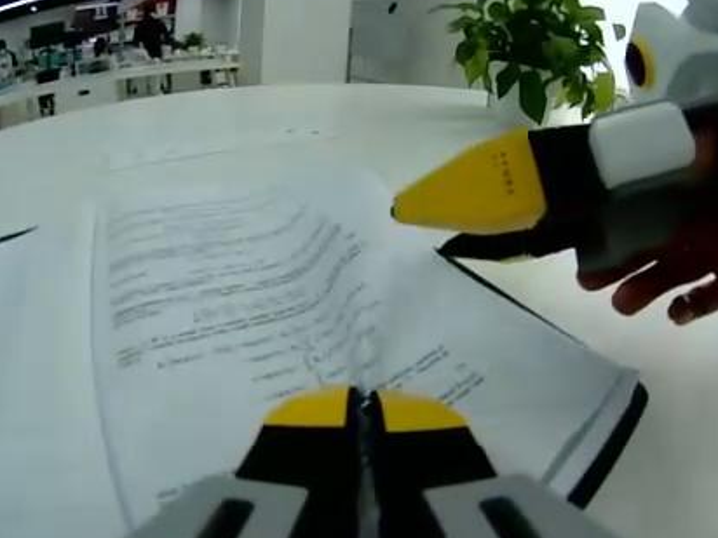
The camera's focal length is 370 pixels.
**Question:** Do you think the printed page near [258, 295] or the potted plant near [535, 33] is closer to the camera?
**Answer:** the printed page

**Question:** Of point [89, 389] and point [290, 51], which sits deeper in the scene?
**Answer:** point [290, 51]

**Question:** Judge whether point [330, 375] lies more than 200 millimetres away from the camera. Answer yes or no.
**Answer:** no

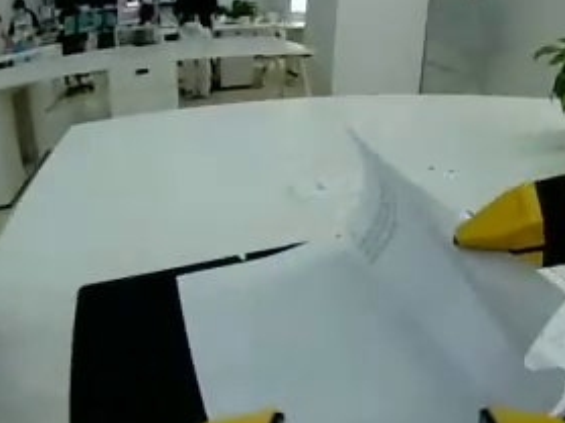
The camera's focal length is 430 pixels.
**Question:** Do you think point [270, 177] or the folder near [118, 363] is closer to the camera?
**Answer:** the folder near [118, 363]

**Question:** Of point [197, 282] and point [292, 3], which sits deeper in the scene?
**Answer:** point [292, 3]

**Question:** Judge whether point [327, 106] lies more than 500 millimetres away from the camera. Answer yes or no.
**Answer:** yes

